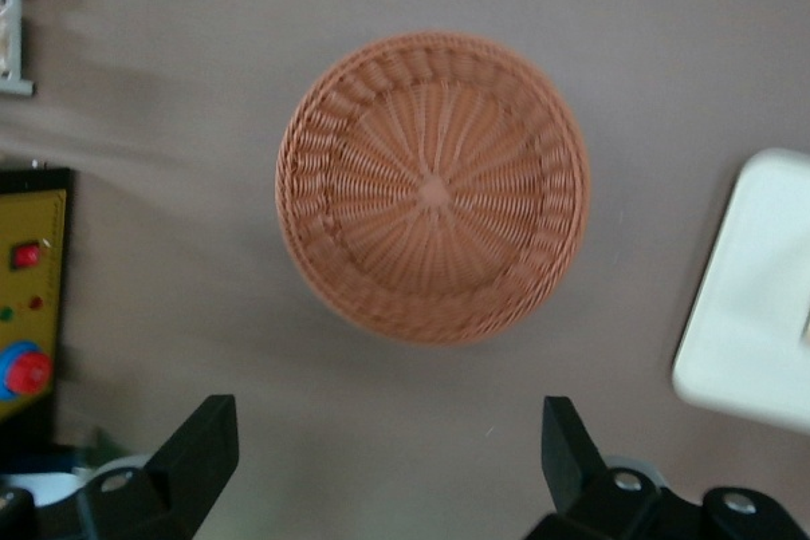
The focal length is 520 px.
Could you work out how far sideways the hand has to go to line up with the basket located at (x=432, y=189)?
right by 1.4 cm
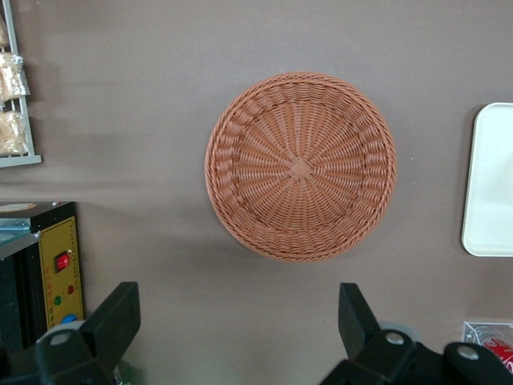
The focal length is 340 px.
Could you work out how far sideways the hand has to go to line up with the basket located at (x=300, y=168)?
right by 6.9 cm
